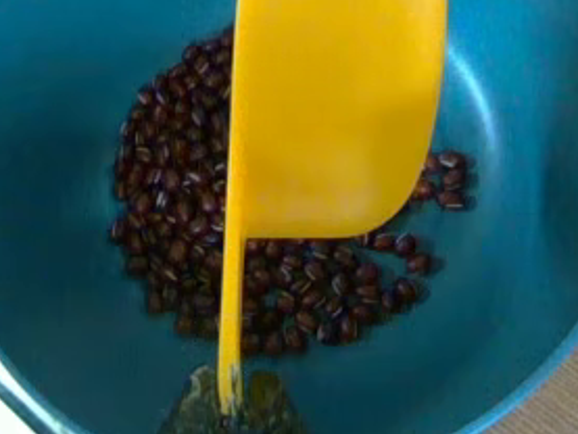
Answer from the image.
Point 491,174 lies at roughly 8.1 in from the camera.
The estimated distance from point 311,401 to point 86,316 is 2.6 in.
The photo places point 151,84 at a depth of 9.0 in.
